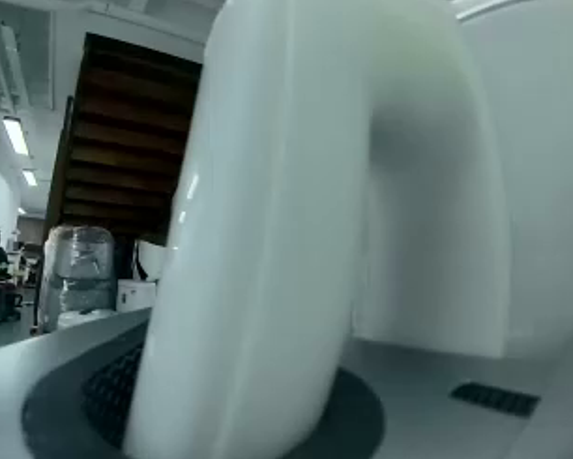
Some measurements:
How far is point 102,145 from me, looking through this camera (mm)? I'd estimate 2268 mm.
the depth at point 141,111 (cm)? It's 214.5 cm away.
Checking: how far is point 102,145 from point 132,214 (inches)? Around 42.5 in, point to point.
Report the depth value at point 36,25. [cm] 119.9 cm from the camera.
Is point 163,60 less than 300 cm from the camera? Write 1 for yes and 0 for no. 1
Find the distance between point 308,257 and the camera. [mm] 70 mm.
